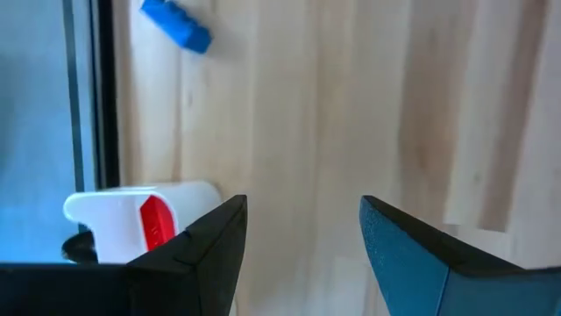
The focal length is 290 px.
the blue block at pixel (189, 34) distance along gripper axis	7.3 inches
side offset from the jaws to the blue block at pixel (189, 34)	left 3.8 inches
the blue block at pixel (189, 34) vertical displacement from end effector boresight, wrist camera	up 3.0 inches
